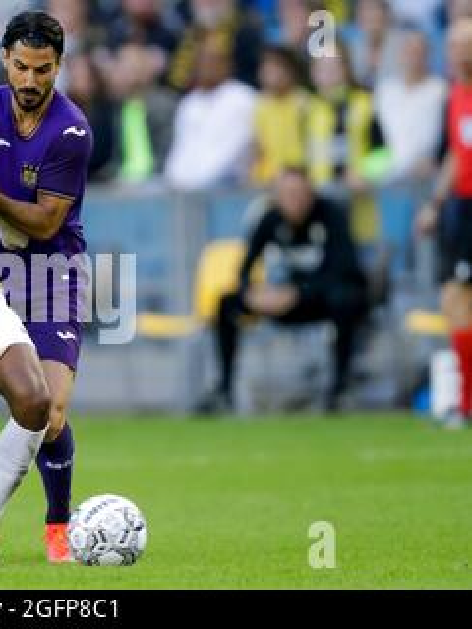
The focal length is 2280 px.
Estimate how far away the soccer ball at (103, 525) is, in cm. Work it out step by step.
Edges: (68, 530), (148, 530)
Actual size ~ 32.9 cm
Size in the image = 148 - 68 = 80 px
Distance = focal length * actual size / size in the image = 2280 * 32.9 / 80 = 937.6 cm
